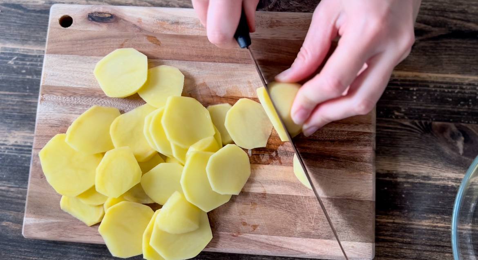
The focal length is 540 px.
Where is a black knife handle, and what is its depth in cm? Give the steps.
Pixel: (242, 32)
Edges: (242, 8), (242, 48)
Size in pixels = 48 − 8 = 40 px
True size ≈ 3.7 cm
Distance = focal length × true size / size in pixels = 540 × 3.7 / 40 = 50.0 cm
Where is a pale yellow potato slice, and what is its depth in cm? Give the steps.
Pixel: (68, 167)
Edges: (44, 145), (90, 187)
Size in pixels = √((90 − 44)² + (187 − 145)²) = 62 px
True size ≈ 6.4 cm
Distance = focal length × true size / size in pixels = 540 × 6.4 / 62 = 55.7 cm
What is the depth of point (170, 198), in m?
0.549
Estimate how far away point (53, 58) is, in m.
0.583
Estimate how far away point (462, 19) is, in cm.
60.6
